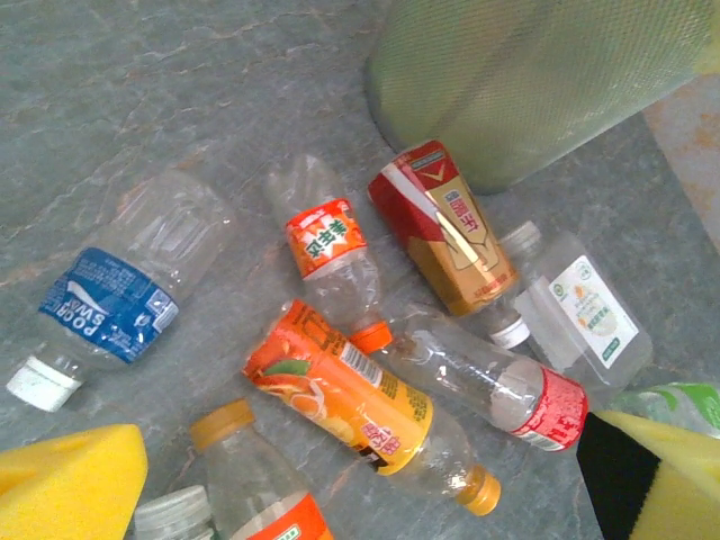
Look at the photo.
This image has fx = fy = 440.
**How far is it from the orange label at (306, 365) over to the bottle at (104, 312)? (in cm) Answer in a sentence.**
The actual distance between the orange label at (306, 365) and the bottle at (104, 312) is close to 12.0 centimetres.

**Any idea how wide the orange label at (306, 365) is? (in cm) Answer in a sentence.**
The orange label at (306, 365) is roughly 5.5 centimetres across.

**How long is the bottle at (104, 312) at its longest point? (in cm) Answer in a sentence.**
A ruler laid along the bottle at (104, 312) would read about 15.9 centimetres.

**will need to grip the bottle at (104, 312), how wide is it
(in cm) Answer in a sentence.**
To fit around the bottle at (104, 312), the fingers should spread 6.4 centimetres.

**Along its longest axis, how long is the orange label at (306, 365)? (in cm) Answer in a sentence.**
End to end, the orange label at (306, 365) spans about 12.2 centimetres.

